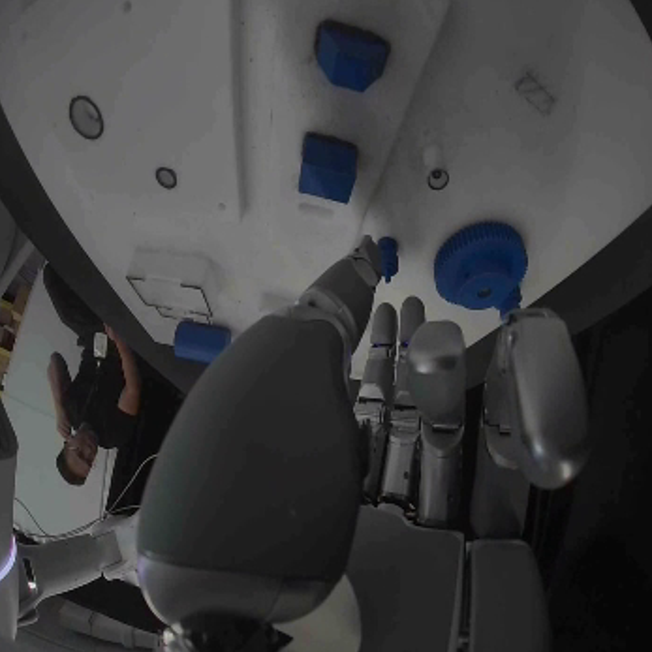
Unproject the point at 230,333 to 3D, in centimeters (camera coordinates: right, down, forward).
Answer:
(-10.3, 0.5, 26.2)

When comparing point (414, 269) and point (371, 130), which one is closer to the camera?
point (371, 130)

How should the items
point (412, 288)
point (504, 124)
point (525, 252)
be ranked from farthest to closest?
point (412, 288)
point (525, 252)
point (504, 124)

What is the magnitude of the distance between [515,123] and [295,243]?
11.9cm

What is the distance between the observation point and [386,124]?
85 mm

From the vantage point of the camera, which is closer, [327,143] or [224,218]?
[327,143]

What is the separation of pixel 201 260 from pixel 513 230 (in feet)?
0.651

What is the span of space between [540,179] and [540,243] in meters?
0.040

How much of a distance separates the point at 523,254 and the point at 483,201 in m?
0.036

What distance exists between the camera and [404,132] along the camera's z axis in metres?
0.093

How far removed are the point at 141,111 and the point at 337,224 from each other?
0.336ft

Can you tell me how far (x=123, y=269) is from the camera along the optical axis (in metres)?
0.182

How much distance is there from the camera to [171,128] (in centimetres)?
8.7

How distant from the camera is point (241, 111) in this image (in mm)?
89

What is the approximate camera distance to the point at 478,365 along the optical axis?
10.19 inches

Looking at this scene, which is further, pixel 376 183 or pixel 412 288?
pixel 412 288

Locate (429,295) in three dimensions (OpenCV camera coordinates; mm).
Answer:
(72, -18, 170)

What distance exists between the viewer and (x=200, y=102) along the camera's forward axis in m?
0.080

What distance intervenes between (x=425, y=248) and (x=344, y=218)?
0.050m

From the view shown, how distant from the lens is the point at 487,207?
112mm

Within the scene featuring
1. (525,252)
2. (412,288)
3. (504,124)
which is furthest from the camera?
(412,288)

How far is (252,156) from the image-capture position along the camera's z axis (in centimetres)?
10.8

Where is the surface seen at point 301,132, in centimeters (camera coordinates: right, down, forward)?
(-1.0, -6.2, 9.1)
